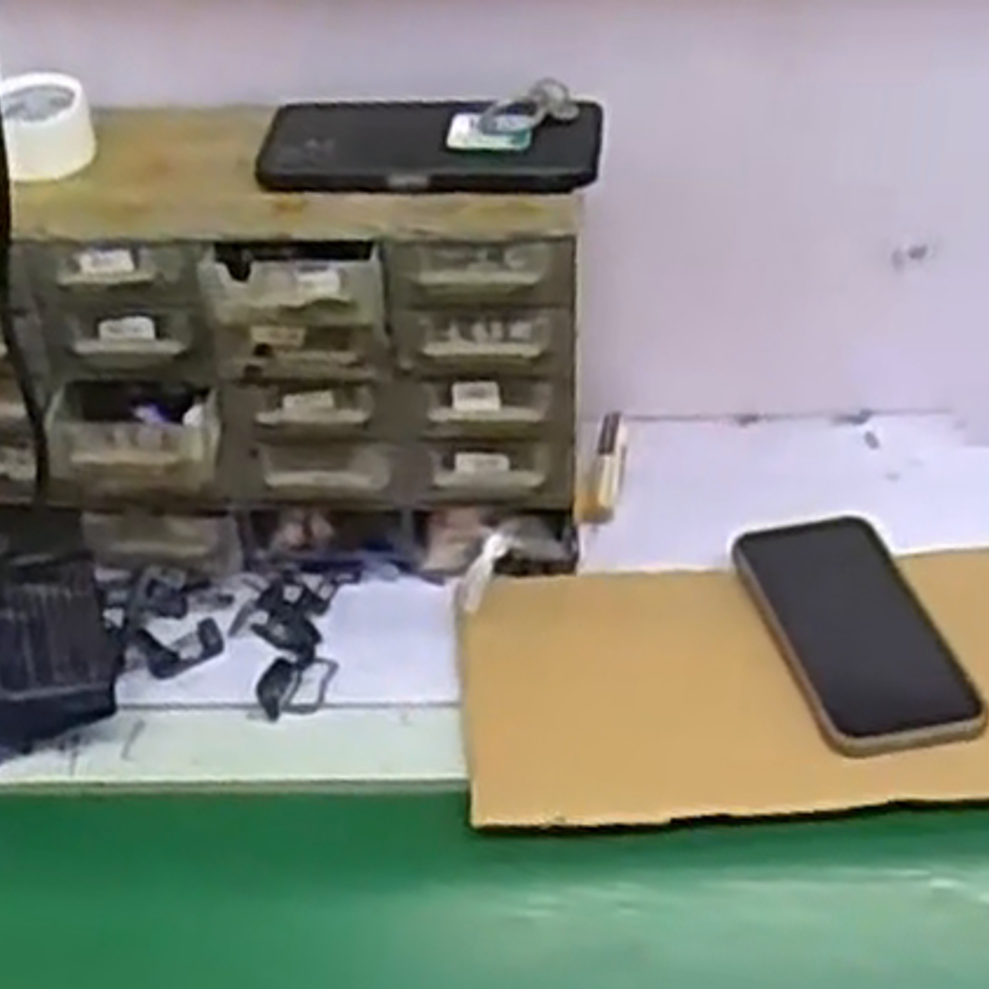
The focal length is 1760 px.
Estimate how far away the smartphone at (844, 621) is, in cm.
87.0
